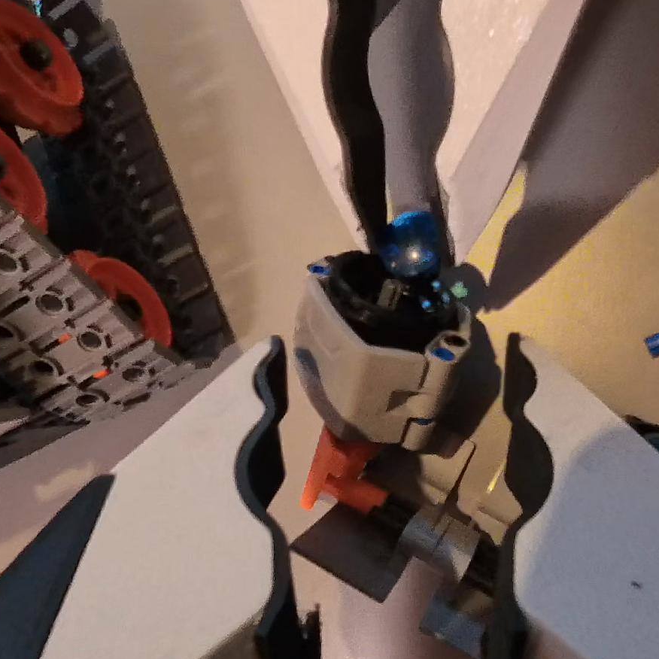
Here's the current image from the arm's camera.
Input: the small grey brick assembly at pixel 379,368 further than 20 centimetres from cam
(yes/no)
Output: No
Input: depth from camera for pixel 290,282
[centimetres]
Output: ~18.6 centimetres
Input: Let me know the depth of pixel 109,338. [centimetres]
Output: ~15.5 centimetres
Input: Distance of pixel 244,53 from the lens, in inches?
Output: ~7.8 inches
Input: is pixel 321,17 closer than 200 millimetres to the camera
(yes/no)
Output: Yes
